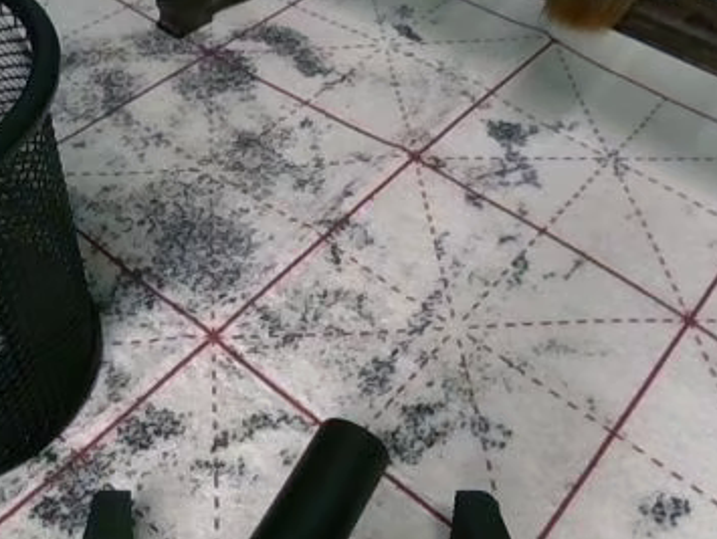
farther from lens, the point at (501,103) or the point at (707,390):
The point at (501,103).
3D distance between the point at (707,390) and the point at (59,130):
22.5 cm.
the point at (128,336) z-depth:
22.3 cm.
